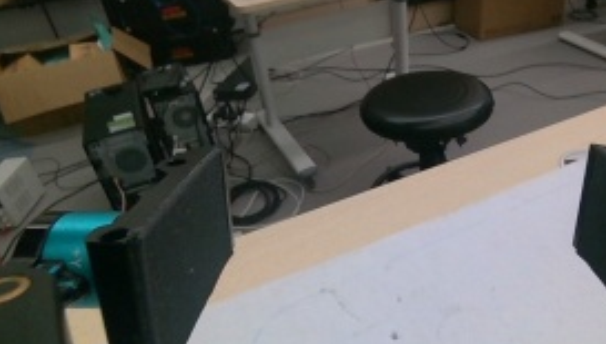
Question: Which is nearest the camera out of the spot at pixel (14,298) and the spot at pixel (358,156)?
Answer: That would be the spot at pixel (14,298).

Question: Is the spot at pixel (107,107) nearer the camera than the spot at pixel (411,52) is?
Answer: yes

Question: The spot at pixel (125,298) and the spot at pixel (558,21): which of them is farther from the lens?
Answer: The spot at pixel (558,21), it's more distant.

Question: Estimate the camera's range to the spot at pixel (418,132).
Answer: The camera is 1.05 m from the spot at pixel (418,132).

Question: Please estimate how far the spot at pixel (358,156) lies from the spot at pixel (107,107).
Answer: That's roughly 0.84 m.

